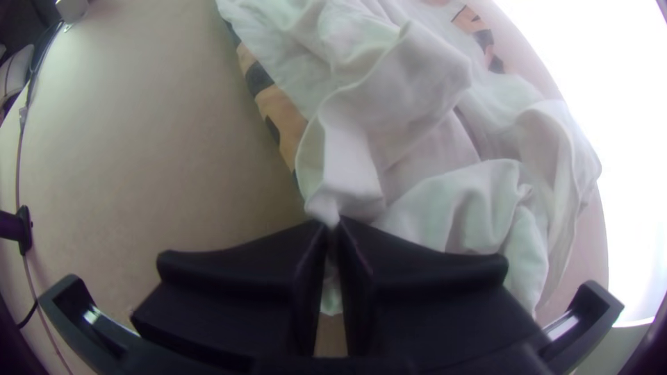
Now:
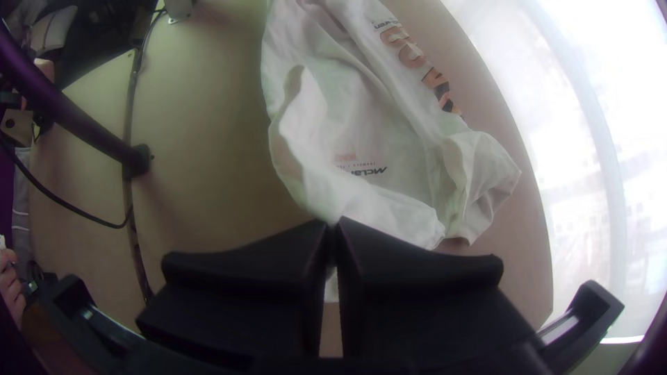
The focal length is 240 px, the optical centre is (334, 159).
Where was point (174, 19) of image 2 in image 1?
[70, 24]
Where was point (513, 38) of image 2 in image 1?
out of view
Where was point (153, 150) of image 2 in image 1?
[34, 213]
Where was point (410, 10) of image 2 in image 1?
out of view
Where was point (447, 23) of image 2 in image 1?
out of view
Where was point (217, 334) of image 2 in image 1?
on the gripper
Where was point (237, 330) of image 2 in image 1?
on the gripper
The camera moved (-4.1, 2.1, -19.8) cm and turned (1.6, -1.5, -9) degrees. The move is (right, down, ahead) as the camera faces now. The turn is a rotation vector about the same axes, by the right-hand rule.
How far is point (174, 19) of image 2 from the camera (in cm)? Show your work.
Same point in image 1: (70, 24)
Lens distortion: too large to triangulate
Depth ≈ 34.9 cm
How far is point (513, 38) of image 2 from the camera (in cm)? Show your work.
Same point in image 1: out of view, so can't triangulate
Depth ≈ 52.4 cm
